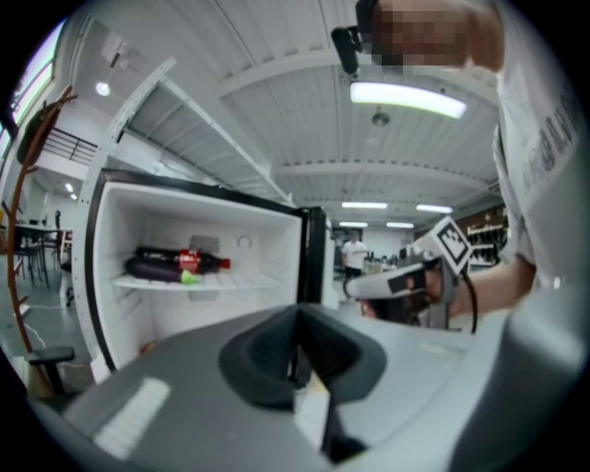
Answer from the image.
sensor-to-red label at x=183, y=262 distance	0.27 m
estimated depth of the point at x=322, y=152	2.24 m
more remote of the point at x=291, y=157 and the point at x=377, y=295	the point at x=291, y=157
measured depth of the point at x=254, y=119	1.57 m
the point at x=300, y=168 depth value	2.63 m
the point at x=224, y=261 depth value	0.34 m
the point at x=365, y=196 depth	3.86 m
